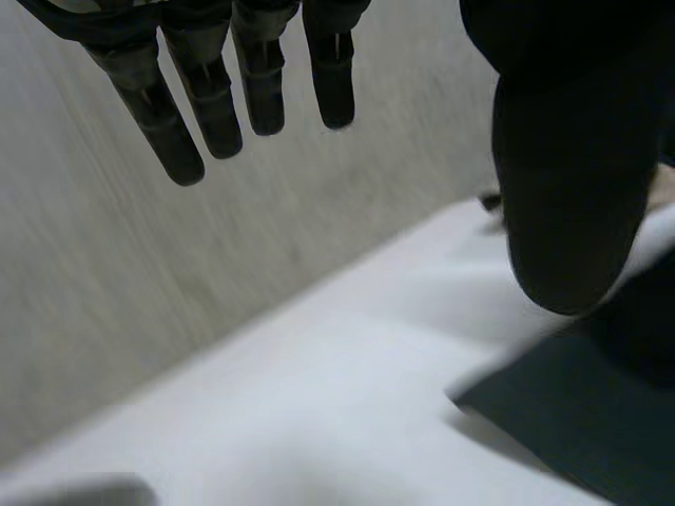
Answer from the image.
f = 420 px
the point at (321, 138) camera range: 0.777m.
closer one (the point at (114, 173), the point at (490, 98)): The point at (114, 173).
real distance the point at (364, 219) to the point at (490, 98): 0.509m.
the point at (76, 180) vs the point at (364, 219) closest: The point at (76, 180).
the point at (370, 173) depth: 0.841m.
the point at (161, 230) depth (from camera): 0.629m.
